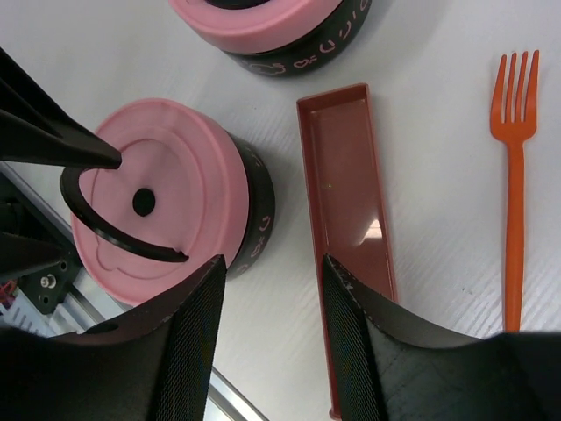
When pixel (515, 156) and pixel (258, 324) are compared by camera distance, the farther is pixel (258, 324).
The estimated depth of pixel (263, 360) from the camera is 25 cm.
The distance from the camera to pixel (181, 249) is 19 cm.
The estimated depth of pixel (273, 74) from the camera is 24 cm.
